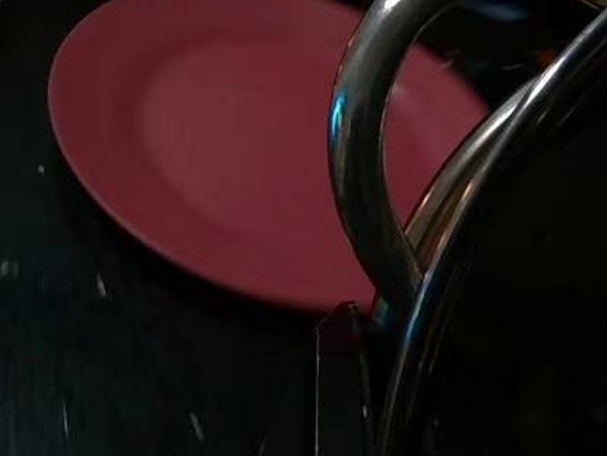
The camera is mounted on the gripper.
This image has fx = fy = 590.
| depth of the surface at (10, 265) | 20 centimeters. |
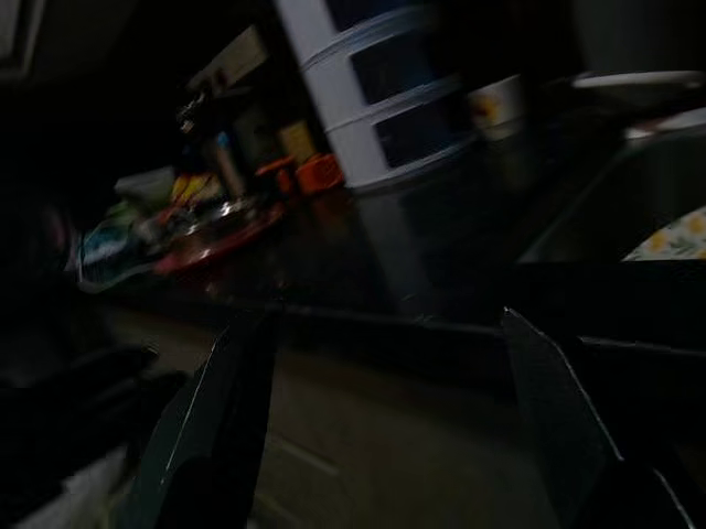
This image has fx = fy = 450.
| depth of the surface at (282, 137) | 111 centimeters. |
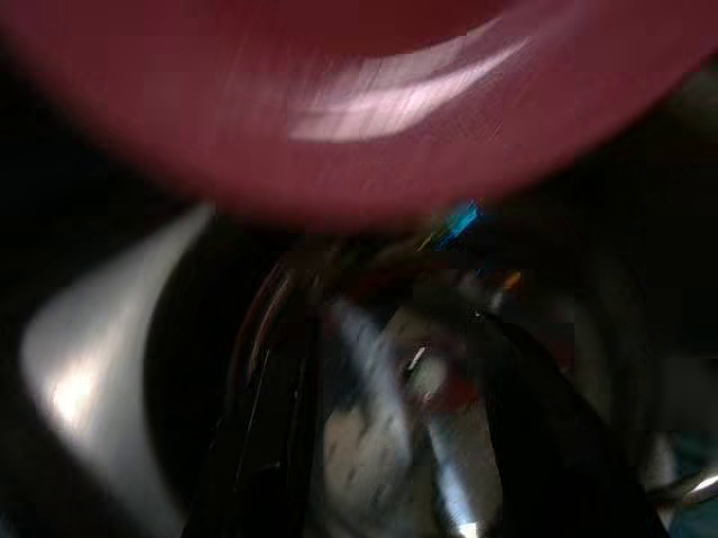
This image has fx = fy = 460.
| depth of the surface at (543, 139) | 12 centimeters. |
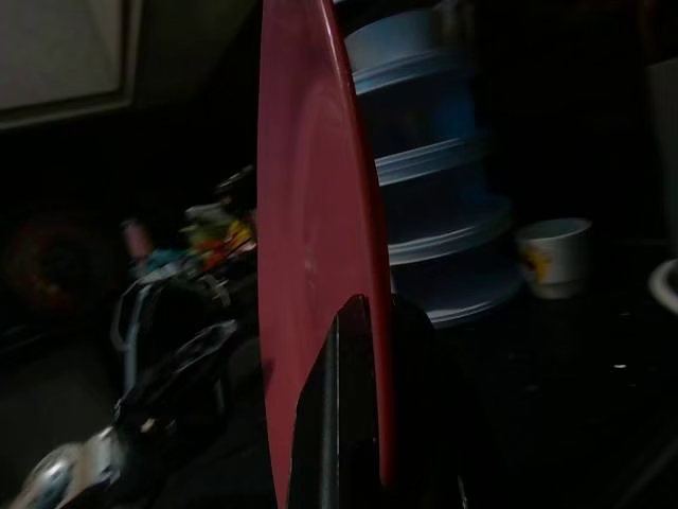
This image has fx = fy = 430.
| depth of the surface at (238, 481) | 38 centimeters. |
